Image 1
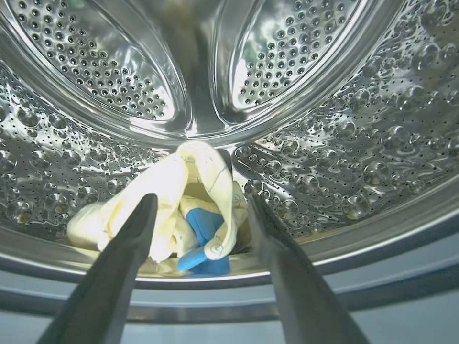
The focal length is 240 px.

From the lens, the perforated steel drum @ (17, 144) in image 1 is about 25.1 centimeters away.
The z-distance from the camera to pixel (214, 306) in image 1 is 18.5 centimeters.
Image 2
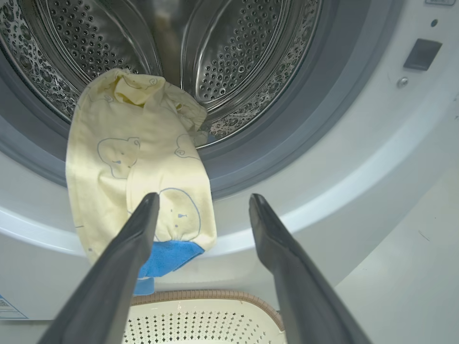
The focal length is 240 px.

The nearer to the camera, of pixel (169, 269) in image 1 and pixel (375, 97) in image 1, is pixel (169, 269) in image 1.
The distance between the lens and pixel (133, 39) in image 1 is 30.0 centimeters.
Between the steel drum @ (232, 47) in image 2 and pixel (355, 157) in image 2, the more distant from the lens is the steel drum @ (232, 47) in image 2.
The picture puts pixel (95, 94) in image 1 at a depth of 35.9 centimeters.
